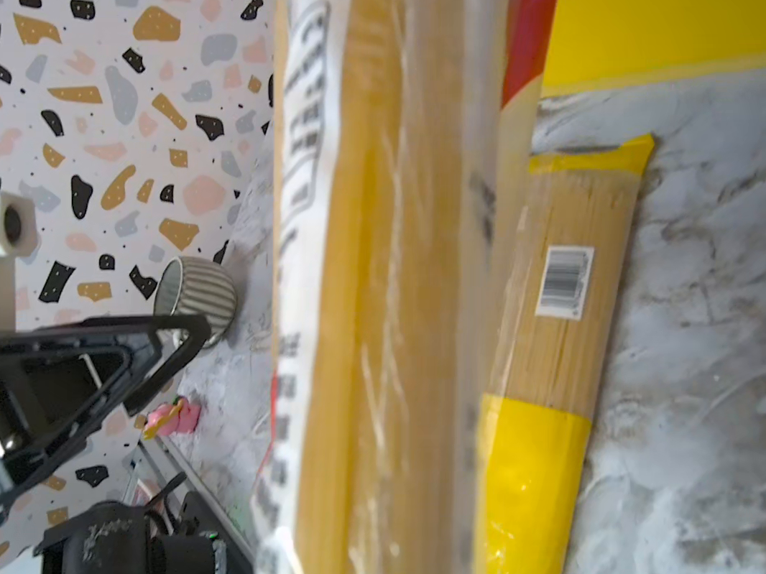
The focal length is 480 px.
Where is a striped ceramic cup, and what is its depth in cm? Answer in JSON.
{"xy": [195, 284], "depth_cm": 55.6}
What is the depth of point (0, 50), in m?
0.552
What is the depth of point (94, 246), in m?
0.642
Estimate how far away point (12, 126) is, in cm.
57.1
